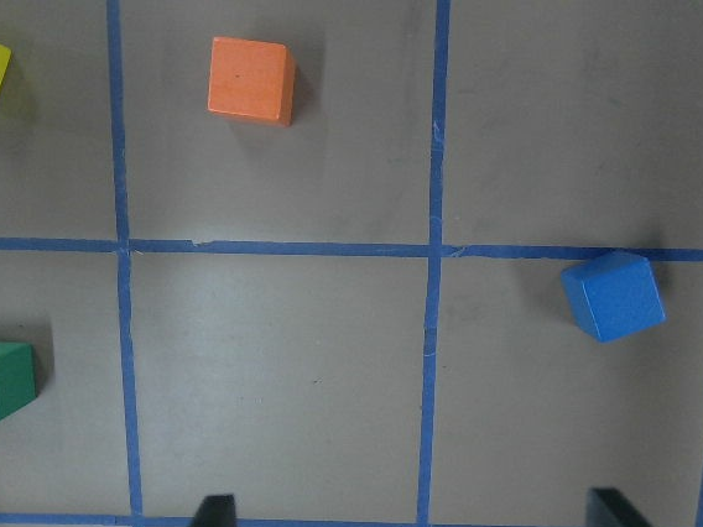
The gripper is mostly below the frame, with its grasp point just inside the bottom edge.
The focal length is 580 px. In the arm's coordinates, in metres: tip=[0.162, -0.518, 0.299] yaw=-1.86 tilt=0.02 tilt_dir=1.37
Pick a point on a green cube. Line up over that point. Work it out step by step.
Green cube: pixel (0, 376)
Going straight down, the gripper lands at: (387, 326)
Gap right in the image ≈ -0.290 m
Gap up in the image ≈ -0.027 m
Image right, in the arm's axes = (cos(yaw), sin(yaw)) = (cos(-1.86), sin(-1.86)) = (-0.285, -0.958)
Image up, in the arm's axes = (-sin(yaw), cos(yaw)) = (0.958, -0.285)
Move = gap right * image right + gap up * image up = -0.290 * (-0.285, -0.958) + (-0.027) * (0.958, -0.285) = (0.057, 0.286) m
New position = tip + move = (0.162, -0.518) + (0.057, 0.286) = (0.219, -0.232) m
Distance to move = sqrt(0.057^2 + 0.286^2) = 0.292 m
Already lined up (within 0.02 m)? 0.292 >= 0.02, so no
